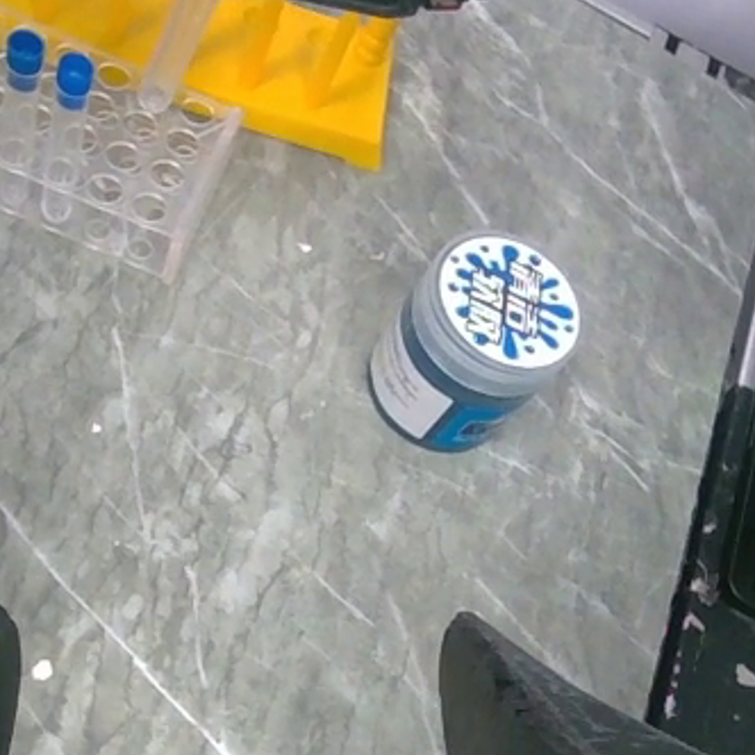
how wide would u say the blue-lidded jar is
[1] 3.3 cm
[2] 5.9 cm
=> 2
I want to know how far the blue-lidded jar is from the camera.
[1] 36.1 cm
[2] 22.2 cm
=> 1
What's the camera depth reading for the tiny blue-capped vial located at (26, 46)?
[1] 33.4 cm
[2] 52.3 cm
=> 1
